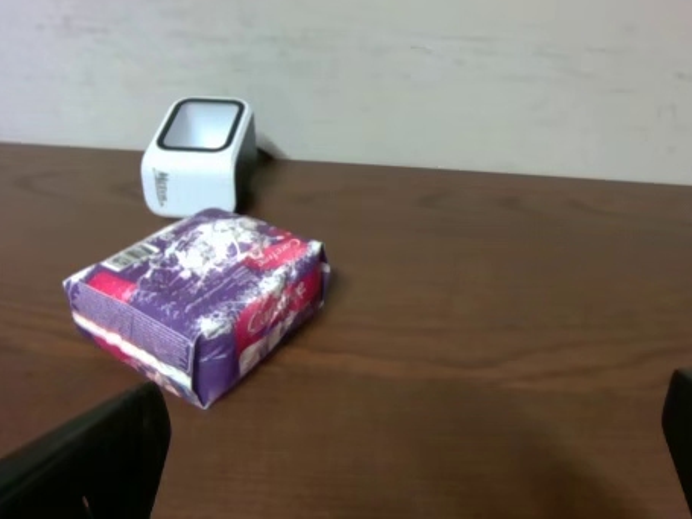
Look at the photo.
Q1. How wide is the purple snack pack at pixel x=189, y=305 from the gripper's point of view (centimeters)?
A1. ~12.7 cm.

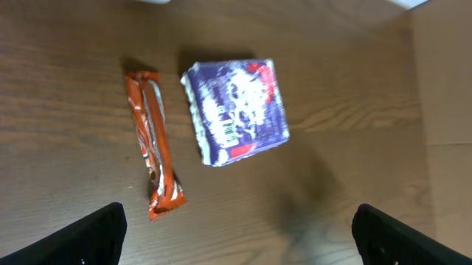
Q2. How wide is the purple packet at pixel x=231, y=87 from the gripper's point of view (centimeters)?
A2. ~12.6 cm.

